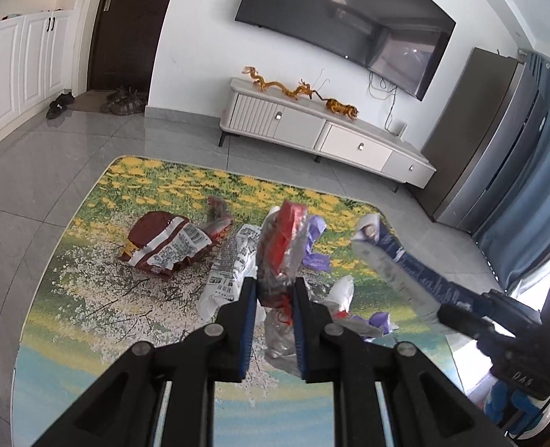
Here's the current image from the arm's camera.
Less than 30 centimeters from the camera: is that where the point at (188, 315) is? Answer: Yes.
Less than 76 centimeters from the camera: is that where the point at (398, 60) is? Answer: No.
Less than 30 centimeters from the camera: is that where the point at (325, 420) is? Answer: Yes.
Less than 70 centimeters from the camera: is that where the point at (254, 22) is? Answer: No.
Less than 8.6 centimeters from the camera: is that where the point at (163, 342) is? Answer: No.
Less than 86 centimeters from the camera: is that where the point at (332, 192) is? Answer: No.
